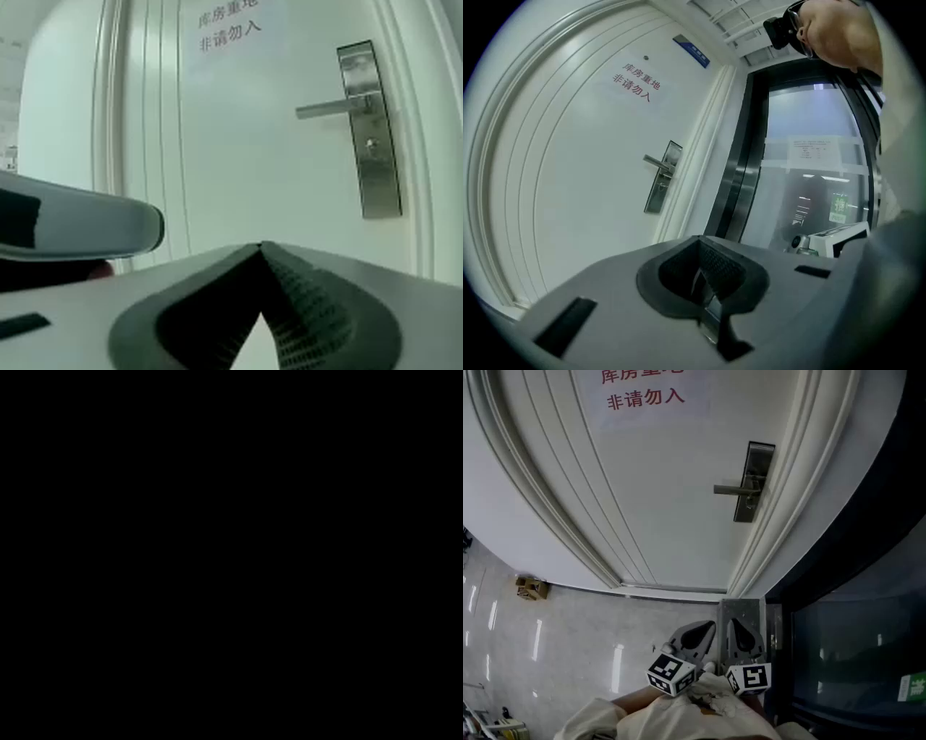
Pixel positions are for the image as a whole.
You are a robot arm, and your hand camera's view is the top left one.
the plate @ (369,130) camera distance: 37.3 cm
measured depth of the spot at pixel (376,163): 37.5 cm
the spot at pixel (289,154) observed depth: 47.4 cm
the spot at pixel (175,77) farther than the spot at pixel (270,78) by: 16.0 cm
